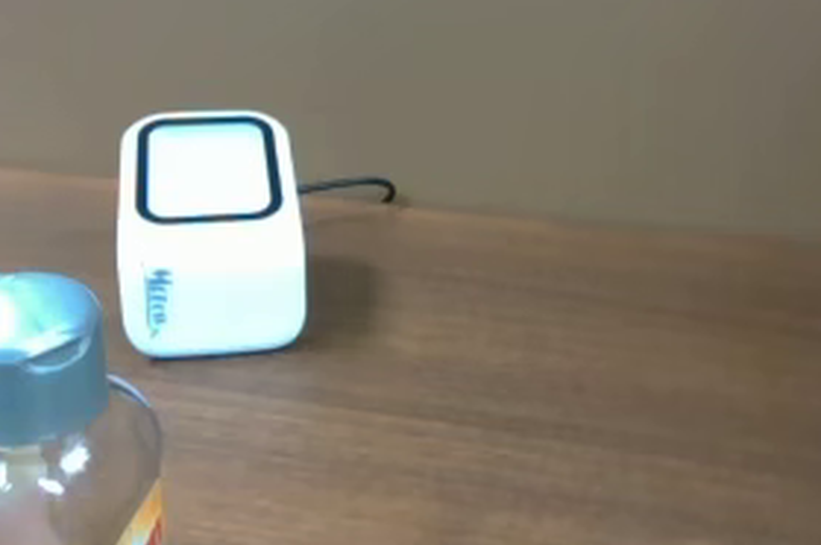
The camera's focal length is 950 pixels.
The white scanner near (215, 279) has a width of 8.8 cm.
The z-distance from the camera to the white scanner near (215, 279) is 45.6 cm.
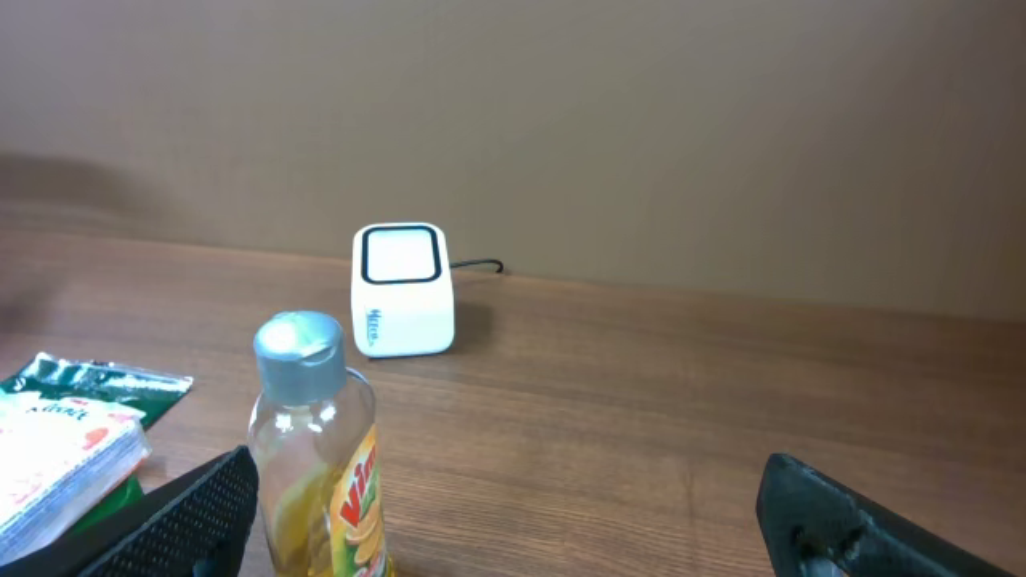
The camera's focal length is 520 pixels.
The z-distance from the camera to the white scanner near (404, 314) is 45.5 cm.
